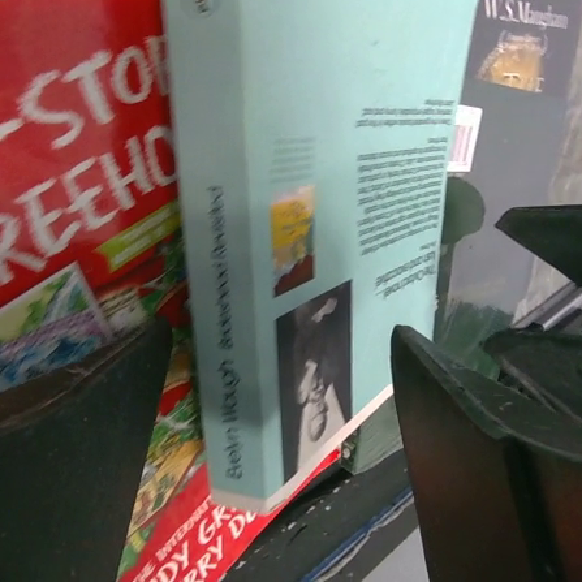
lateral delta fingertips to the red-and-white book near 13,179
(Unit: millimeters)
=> 56 millimeters to the left, approximately.
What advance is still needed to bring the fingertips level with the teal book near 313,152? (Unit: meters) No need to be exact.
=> It's 0.04 meters.
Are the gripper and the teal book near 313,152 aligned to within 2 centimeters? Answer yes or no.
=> No.
